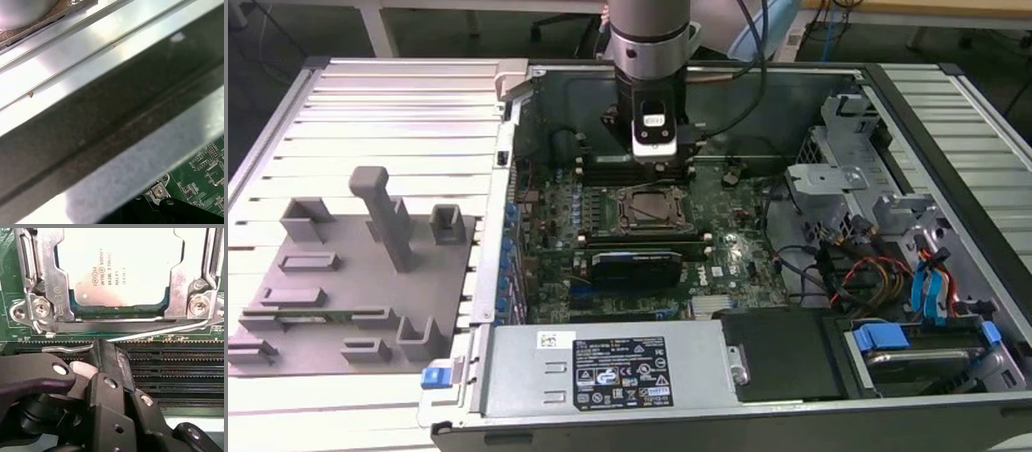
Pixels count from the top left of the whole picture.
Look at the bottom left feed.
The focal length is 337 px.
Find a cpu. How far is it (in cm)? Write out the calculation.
Position in the image: (116, 252)
Opposite edges: (57, 249), (181, 249)
Size in the image = 181 - 57 = 124 px
Physical size ~ 5.0 cm
Distance from the camera = focal length * physical size / size in the image = 337 * 5.0 / 124 = 13.6 cm
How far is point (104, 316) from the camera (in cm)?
15.4
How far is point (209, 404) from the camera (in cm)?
18.1
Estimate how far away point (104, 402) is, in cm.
10.8
